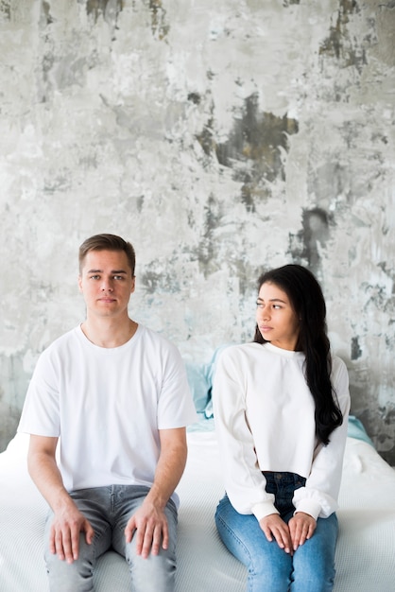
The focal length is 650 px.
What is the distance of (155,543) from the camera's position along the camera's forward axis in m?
1.53

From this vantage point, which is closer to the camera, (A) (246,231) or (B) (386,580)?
(B) (386,580)

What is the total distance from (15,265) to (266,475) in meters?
2.17

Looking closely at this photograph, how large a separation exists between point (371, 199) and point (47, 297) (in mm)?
1822

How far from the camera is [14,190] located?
3475 millimetres

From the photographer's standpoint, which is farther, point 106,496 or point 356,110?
point 356,110

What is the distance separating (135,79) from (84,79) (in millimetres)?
272

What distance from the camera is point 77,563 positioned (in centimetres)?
150

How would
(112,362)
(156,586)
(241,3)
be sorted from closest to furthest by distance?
(156,586), (112,362), (241,3)

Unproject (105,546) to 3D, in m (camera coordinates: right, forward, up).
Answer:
(-0.23, 1.64, -0.63)

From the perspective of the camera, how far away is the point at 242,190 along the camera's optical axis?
349 centimetres

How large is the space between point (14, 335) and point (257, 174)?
157cm

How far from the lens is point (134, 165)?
347 centimetres

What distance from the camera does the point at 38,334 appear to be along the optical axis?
3508 millimetres

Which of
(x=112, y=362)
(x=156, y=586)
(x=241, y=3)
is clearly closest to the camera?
(x=156, y=586)

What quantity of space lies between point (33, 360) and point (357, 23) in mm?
2502

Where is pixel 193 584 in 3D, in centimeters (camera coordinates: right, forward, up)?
(-1, 160, -71)

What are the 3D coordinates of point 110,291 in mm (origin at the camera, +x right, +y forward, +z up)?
(-244, 1819, 12)

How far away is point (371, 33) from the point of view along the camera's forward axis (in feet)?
11.4

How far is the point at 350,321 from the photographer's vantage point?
11.6 ft

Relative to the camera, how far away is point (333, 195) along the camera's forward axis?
350 cm

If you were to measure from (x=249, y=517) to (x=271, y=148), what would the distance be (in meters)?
2.28
